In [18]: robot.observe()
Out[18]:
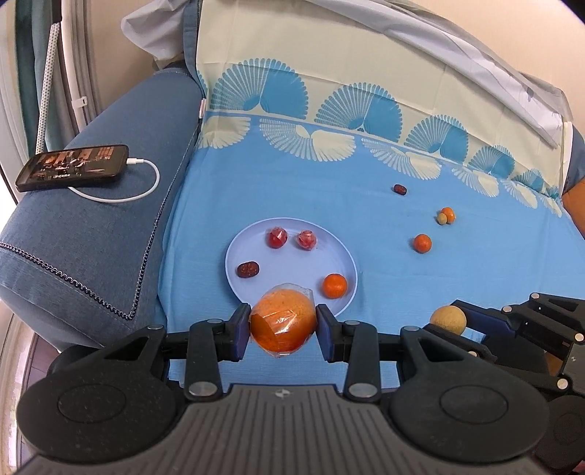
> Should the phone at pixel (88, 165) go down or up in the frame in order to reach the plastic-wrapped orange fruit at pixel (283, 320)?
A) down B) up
A
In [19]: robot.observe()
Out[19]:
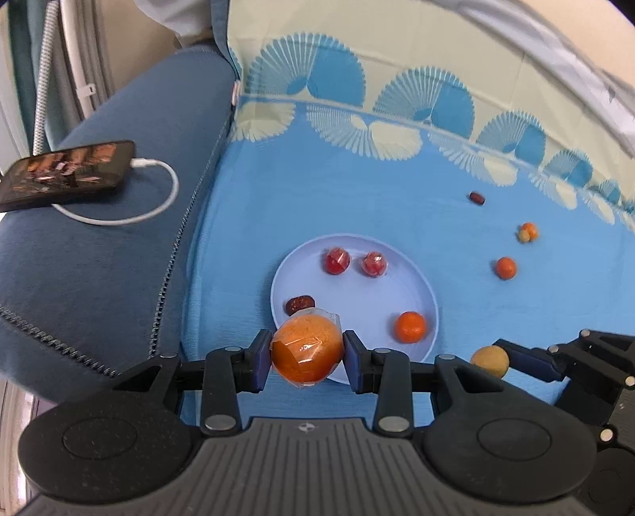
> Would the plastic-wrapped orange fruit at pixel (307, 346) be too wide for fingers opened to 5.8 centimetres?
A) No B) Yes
A
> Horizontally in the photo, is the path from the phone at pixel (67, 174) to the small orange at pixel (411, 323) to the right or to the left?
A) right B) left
A
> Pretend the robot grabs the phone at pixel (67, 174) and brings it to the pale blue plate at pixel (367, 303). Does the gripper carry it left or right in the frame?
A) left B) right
B
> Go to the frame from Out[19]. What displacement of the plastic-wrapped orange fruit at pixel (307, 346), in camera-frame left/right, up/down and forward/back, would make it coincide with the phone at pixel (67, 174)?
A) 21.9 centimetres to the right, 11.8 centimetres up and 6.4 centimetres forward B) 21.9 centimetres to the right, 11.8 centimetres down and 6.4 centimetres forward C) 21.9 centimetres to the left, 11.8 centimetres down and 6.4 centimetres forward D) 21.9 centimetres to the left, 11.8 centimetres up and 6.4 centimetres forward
D
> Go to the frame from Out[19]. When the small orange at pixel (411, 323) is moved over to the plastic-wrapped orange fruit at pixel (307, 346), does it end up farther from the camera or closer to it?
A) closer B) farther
A
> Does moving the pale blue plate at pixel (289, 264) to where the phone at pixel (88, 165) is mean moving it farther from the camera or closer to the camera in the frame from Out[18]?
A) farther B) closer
B
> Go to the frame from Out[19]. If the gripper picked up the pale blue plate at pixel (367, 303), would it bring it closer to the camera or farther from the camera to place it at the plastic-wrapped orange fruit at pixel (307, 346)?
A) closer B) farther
A
